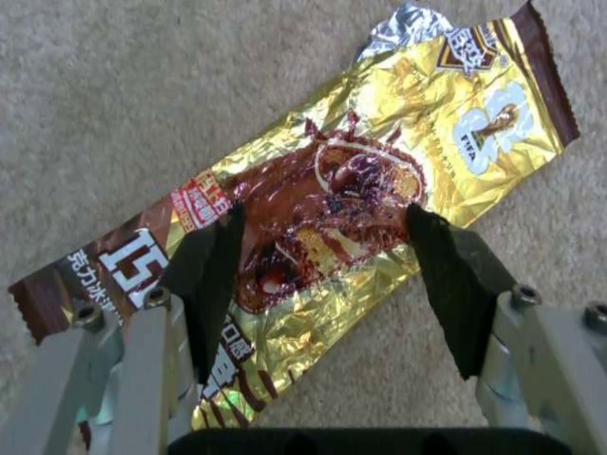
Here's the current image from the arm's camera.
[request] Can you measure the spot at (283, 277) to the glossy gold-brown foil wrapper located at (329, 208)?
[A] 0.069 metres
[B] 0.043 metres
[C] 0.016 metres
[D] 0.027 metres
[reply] [D]
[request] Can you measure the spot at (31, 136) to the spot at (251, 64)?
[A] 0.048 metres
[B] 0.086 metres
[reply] [B]
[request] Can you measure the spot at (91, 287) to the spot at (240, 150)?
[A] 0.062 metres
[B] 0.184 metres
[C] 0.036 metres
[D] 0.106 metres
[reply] [A]
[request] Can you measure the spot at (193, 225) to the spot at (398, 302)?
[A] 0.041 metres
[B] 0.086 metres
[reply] [B]
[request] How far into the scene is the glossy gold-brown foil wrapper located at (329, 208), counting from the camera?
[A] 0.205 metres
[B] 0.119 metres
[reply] [B]
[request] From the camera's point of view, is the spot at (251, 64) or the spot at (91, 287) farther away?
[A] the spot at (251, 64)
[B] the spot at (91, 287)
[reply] [A]
